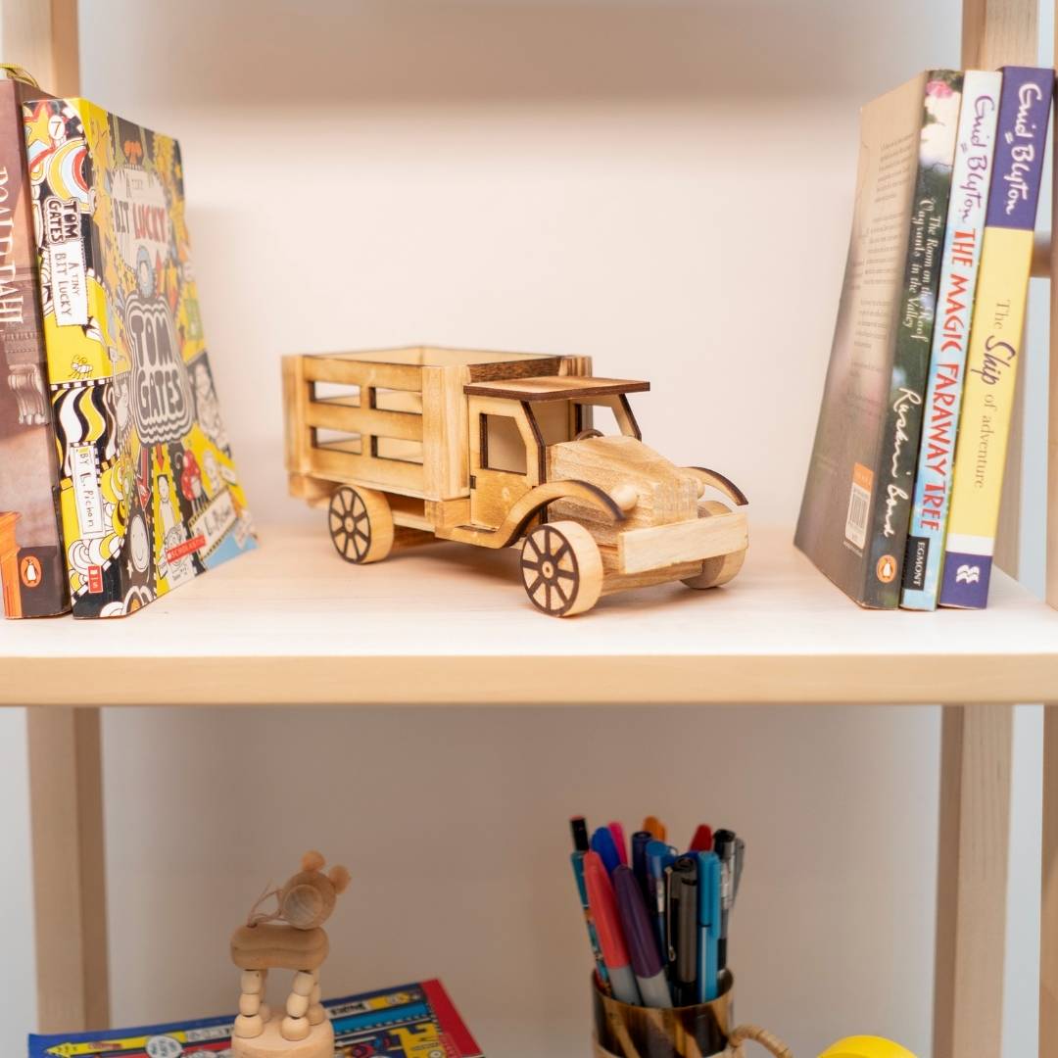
- distance camera to the book at (884, 341) (mm): 748
- the enid blyton book at (995, 333) depth value (mm): 731
- the book with blue spine at (951, 336) distance to camera (mm): 731
- distance from camera to the wooden toy figurine at (503, 468) (mm): 794
